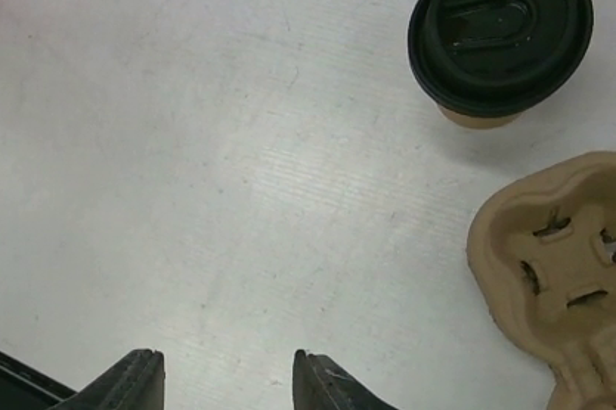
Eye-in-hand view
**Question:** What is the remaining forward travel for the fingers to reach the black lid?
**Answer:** Roughly 7.7 in.

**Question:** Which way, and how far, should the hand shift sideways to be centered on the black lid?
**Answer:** Right 5.6 in.

